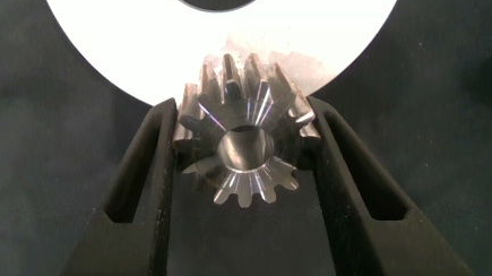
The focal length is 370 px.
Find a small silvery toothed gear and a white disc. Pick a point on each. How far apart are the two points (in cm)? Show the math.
Small silvery toothed gear: pixel (247, 115), depth ≈ 10.2 cm
White disc: pixel (146, 37), depth ≈ 14.4 cm
Gap in the image plane ≈ 4.7 cm
Depth gap = 14.4 - 10.2 = 4.2 cm
Distance = sqrt(gap in the image plane^2 + depth gap^2) = sqrt(4.7^2 + 4.2^2) = 6.3 cm
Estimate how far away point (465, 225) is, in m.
0.176
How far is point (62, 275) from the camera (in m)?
0.067
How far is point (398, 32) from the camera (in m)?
0.142
